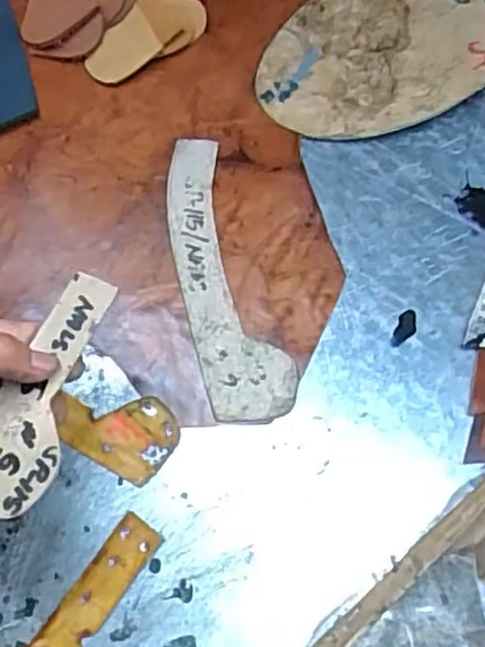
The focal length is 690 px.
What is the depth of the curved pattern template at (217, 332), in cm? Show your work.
Opposite edges: (182, 138), (262, 424)
Real size: about 19.9 cm
Size in the image = sqrt((262 - 182)^2 + (424 - 138)^2) = 297 px
Distance from the camera = focal length * real size / size in the image = 690 * 19.9 / 297 = 46.2 cm
